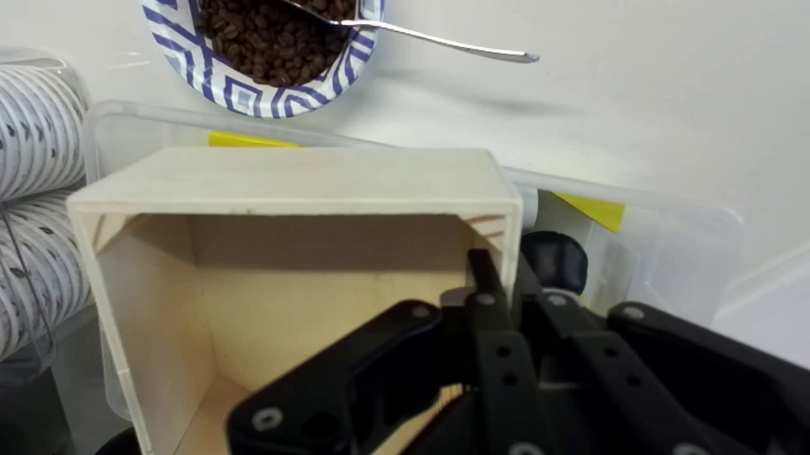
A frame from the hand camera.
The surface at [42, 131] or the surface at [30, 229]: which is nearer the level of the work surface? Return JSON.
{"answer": "surface at [42, 131]"}

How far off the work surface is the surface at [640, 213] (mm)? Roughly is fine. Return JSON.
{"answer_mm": 0}

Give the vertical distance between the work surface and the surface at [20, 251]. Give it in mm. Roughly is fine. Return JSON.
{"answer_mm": 87}

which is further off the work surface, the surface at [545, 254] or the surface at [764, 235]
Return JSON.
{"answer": "surface at [545, 254]"}

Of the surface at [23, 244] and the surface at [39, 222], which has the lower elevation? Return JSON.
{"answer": "surface at [39, 222]"}

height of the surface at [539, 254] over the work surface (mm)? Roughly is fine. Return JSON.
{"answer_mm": 49}

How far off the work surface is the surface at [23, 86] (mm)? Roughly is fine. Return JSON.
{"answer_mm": 42}

